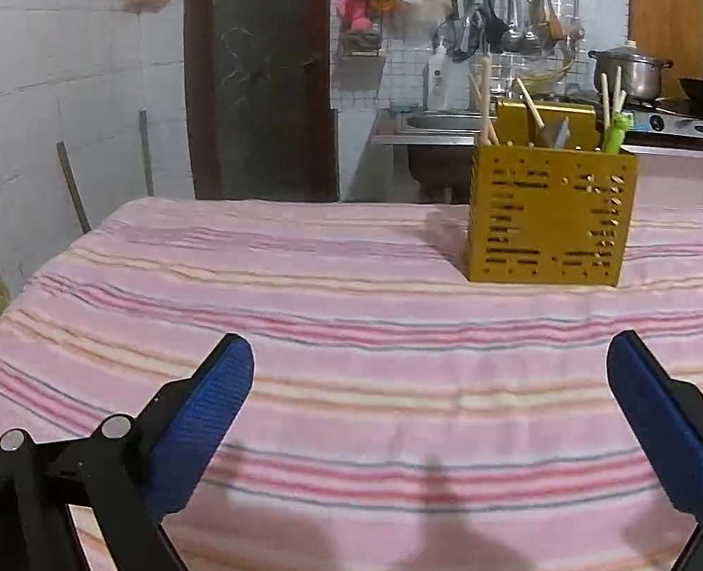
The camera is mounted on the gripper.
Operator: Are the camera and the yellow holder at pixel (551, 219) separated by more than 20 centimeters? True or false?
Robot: True
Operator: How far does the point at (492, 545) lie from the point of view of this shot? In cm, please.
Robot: Approx. 17.0 centimeters
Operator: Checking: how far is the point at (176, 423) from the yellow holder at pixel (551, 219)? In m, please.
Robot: Approx. 0.354 meters
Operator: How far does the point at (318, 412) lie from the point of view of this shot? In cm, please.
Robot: Approx. 26.1 centimeters
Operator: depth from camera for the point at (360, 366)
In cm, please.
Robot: Approx. 29.7 centimeters
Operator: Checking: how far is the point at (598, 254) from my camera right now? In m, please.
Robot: Approx. 0.357 meters
